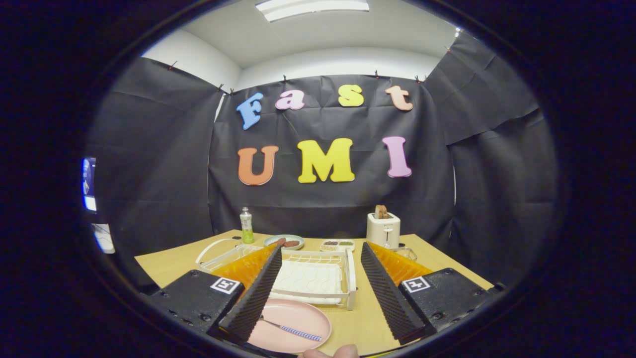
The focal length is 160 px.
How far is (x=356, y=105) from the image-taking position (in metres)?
1.057

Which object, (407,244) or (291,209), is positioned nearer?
(407,244)

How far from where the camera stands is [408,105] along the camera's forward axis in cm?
100.4

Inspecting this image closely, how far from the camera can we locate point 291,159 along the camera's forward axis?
1.041 metres

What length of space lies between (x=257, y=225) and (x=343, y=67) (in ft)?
5.633

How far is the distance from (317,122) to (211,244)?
1.089m

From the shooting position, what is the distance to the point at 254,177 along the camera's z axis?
3.415 ft

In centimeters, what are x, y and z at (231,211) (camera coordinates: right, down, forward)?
(-67.1, 24.2, 102.2)

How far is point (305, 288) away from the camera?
331 mm

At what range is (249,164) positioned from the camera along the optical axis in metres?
1.053

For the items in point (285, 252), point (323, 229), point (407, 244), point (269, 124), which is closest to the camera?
point (285, 252)

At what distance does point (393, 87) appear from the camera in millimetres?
1038

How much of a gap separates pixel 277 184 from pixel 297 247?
0.518 metres

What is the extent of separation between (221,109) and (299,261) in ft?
4.715

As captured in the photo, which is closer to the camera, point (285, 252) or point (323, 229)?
point (285, 252)

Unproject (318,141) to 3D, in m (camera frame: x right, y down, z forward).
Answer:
(-0.030, -0.318, 1.043)

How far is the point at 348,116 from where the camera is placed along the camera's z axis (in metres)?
1.046

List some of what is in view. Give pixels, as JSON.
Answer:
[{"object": "square black-and-white marker", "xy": [226, 285]}, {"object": "black block", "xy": [196, 298]}]
